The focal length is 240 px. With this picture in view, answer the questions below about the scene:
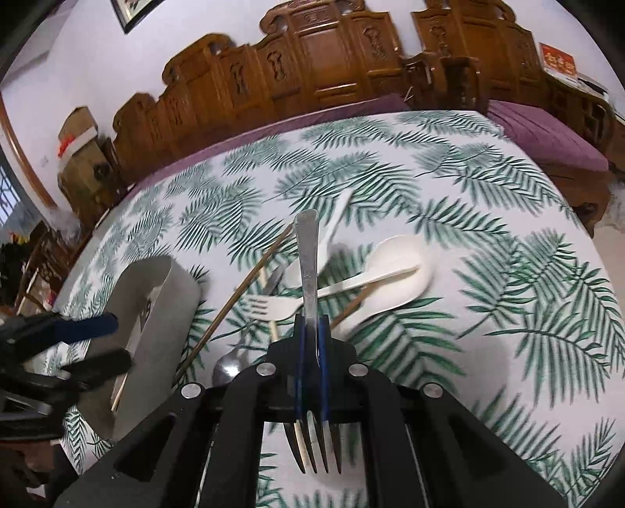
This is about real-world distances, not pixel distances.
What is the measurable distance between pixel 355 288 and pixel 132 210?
77.1 cm

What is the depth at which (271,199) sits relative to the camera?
0.331 m

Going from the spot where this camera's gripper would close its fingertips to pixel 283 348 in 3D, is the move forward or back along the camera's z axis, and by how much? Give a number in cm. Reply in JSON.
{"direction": "back", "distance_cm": 3.5}

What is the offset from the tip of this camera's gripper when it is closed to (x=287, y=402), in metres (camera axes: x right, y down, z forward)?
(-0.009, 0.008, -0.061)

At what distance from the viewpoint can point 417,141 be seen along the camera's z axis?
33.2 cm

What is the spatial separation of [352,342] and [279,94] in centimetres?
122.0

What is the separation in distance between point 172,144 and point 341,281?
162.1cm

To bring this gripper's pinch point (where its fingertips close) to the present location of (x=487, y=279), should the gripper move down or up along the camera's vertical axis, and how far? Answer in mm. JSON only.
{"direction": "up", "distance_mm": 23}

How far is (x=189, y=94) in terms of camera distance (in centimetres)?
102.7

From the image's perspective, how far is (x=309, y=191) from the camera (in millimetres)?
315

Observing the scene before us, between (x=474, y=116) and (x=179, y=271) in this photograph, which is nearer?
(x=179, y=271)

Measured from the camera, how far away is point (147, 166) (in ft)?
4.586

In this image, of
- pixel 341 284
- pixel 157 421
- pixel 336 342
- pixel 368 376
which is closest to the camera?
pixel 157 421

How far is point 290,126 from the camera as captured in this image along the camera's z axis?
912mm

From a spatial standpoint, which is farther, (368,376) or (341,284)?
(341,284)

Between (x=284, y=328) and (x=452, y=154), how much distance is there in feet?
1.062

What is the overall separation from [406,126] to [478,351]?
41.2 cm

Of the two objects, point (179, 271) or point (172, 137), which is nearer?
point (179, 271)

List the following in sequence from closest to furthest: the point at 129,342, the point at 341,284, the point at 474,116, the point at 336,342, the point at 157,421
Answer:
1. the point at 157,421
2. the point at 336,342
3. the point at 341,284
4. the point at 129,342
5. the point at 474,116

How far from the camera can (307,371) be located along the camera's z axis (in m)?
0.084

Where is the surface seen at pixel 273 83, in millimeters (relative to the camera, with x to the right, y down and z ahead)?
(-189, -901, 942)

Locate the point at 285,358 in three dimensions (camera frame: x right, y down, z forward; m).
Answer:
(-0.010, 0.036, 0.088)

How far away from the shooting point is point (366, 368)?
0.080m

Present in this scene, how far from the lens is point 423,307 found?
0.554 feet

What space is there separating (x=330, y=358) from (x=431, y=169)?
28.8 cm

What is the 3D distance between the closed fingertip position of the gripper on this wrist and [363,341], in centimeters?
5.8

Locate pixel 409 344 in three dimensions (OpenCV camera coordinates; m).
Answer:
(0.071, 0.057, 0.155)
